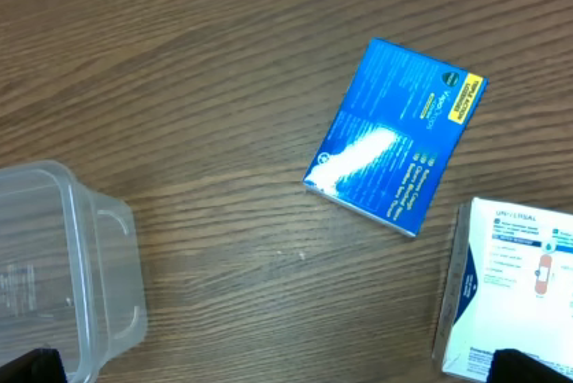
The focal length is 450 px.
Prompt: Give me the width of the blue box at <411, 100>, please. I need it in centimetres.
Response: About 7.8 cm

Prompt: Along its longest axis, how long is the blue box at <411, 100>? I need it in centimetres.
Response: About 11.3 cm

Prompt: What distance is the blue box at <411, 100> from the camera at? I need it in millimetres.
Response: About 291 mm

